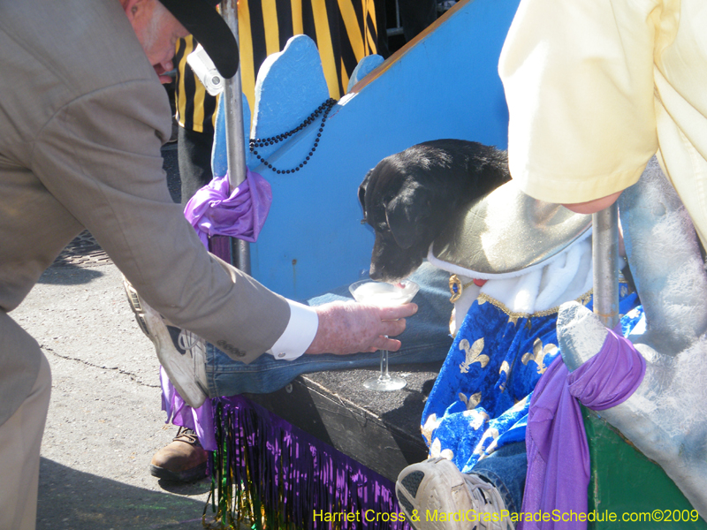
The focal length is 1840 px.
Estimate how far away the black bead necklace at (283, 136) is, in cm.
335.1
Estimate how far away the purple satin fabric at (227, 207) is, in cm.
325.6
